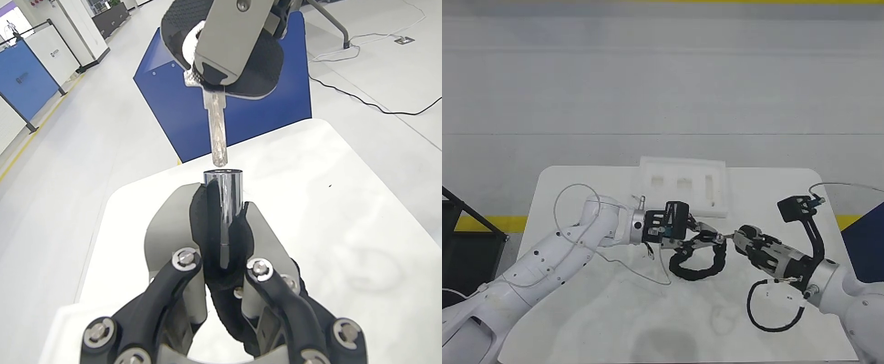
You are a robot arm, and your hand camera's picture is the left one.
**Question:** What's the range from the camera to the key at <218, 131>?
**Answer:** 11.6 centimetres

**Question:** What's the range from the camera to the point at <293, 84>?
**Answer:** 61.8 centimetres

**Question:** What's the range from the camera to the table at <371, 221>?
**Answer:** 36.2 centimetres

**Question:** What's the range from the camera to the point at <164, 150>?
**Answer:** 199.7 centimetres

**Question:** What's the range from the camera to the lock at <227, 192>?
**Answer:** 11.1 centimetres

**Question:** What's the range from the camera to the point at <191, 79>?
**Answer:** 11.5 centimetres

